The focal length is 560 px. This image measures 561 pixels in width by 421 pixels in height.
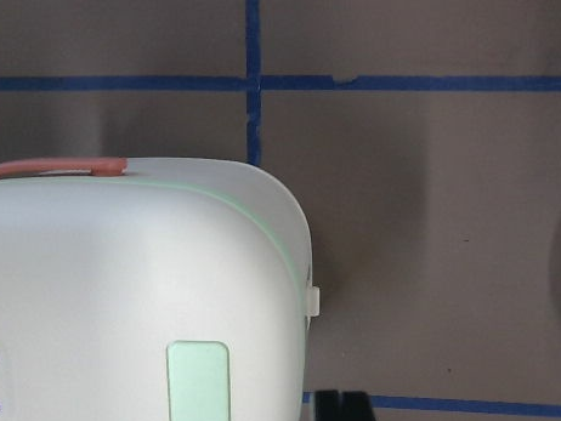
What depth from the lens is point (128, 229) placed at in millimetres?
230

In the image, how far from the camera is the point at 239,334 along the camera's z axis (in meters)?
0.232

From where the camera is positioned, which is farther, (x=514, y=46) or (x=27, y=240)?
(x=514, y=46)

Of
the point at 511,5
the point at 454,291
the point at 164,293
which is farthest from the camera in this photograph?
the point at 454,291

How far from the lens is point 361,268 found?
40.6cm

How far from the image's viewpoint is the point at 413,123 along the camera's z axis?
1.247 feet

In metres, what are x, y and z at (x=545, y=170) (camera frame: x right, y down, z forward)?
(0.180, -0.027, 0.375)

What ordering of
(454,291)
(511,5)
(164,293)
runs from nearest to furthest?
(164,293)
(511,5)
(454,291)

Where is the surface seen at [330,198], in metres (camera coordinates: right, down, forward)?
(0.036, -0.009, 0.398)

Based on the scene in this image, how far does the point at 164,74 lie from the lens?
396 millimetres

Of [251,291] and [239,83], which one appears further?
[239,83]

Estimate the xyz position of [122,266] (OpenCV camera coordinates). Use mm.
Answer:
(-64, 23, 229)

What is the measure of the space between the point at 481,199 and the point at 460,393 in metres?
0.149

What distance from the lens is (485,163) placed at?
0.379 metres

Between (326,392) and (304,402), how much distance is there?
28.9 centimetres

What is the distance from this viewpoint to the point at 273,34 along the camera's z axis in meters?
0.381

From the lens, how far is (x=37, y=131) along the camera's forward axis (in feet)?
1.369

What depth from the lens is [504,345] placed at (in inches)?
15.87

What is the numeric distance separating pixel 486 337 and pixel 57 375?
29.5 centimetres

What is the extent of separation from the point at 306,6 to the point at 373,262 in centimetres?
18.3

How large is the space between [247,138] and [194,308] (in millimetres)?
191

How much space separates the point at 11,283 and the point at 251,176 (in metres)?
0.146

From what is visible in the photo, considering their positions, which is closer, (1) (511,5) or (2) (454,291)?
(1) (511,5)
